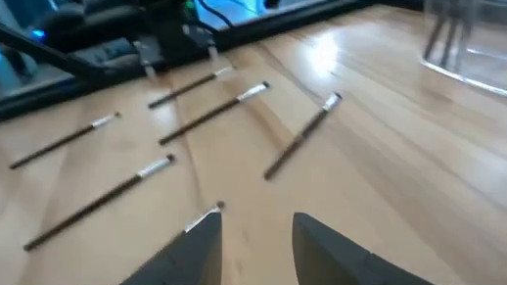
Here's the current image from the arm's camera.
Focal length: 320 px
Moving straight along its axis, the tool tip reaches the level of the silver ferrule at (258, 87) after 30 cm.
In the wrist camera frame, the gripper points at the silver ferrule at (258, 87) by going up.
